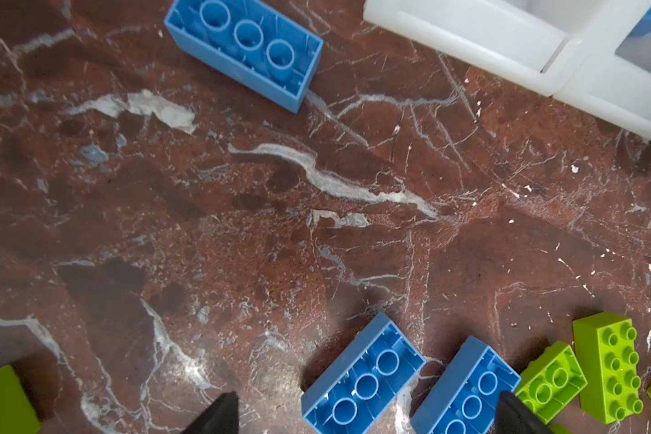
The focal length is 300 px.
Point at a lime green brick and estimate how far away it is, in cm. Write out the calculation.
Location: (604, 331)
Opposite edges: (583, 370), (636, 365)
Apparent span = √((636 − 583)² + (370 − 365)²) = 53 px
Actual span ≈ 3.6 cm
Depth = focal length × actual span ÷ apparent span = 300 × 3.6 ÷ 53 = 20.4 cm
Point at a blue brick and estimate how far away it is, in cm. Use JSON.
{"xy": [220, 24], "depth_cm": 14.9}
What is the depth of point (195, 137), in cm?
16.0
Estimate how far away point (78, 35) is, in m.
0.146
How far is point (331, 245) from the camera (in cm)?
17.8
